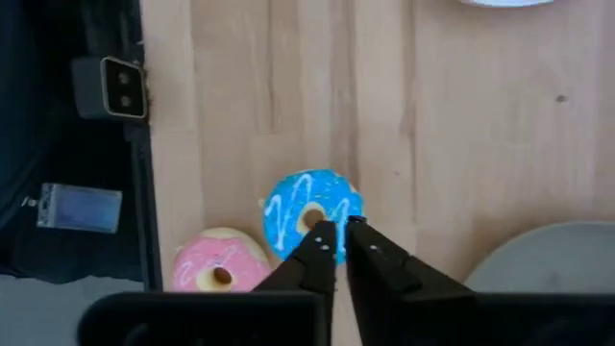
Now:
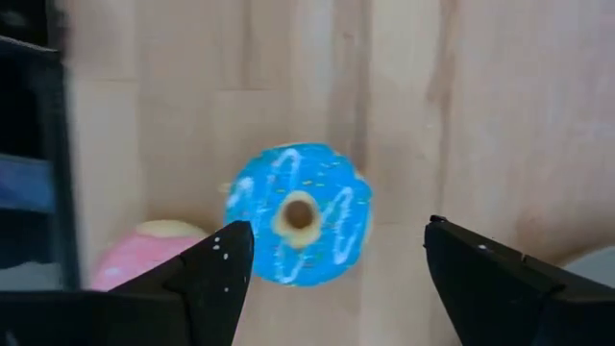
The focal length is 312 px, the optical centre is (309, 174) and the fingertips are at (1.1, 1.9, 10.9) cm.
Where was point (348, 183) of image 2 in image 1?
[346, 195]
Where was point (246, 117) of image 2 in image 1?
[273, 152]
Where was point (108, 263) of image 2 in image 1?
[184, 259]
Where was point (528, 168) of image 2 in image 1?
[477, 177]
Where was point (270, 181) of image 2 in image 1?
[293, 197]
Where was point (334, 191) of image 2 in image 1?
[337, 201]
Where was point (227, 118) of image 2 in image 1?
[260, 154]
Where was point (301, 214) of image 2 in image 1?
[315, 218]
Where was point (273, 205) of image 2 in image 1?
[295, 213]
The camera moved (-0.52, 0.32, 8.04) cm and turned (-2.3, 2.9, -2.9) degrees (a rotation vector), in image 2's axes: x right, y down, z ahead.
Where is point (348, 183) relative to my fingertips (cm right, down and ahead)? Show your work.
In image 1: (346, 195)
Lens distortion: small
Corrected for the turn = (346, 195) rotated by (2.3, -2.9, 2.9) degrees = (329, 184)
Shift in x = 329 − 348 = -19 px
Pixels from centre = 329 − 309 = 20 px
Depth = (focal length × move right − pixels from centre × move ahead) ÷ shift = (312 × (-0.52) − 20 × 8.04) ÷ (-19) = (-162.24 − 160.8) ÷ (-19) = -323.04 ÷ (-19) = 17.0 cm
Right of the camera = (x − centre x) × depth ÷ focal length = (348 − 309) × 17.0 ÷ 312 = 2.1 cm
Down from the camera = (y − centre y) × depth ÷ focal length = (183 − 174) × 17.0 ÷ 312 = 0.5 cm
Offset = (right, down, depth) − fingertips = (2.1, 0.5, 17.0) − (1.1, 1.9, 10.9) = (1.0, -1.4, 6.1) cm
Between the fingers? no
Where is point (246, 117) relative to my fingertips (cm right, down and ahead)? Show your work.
In image 1: (273, 152)
Lens distortion: small
Corrected for the turn = (273, 152) rotated by (2.3, -2.9, 2.9) degrees = (258, 137)
Shift in y = 137 − 117 = 20 px
Pixels from centre = 137 − 174 = -37 px
Depth = (focal length × move down − pixels from centre × move ahead) ÷ shift = (312 × 0.32 − (-37) × 8.04) ÷ 20 = (99.84 − (-297.48)) ÷ 20 = 397.32 ÷ 20 = 19.9 cm
Right of the camera = (x − centre x) × depth ÷ focal length = (246 − 309) × 19.9 ÷ 312 = -4.0 cm
Down from the camera = (y − centre y) × depth ÷ focal length = (117 − 174) × 19.9 ÷ 312 = -3.6 cm
Offset = (right, down, depth) − fingertips = (-4.0, -3.6, 19.9) − (1.1, 1.9, 10.9) = (-5.1, -5.5, 9.0) cm
Between the fingers? no
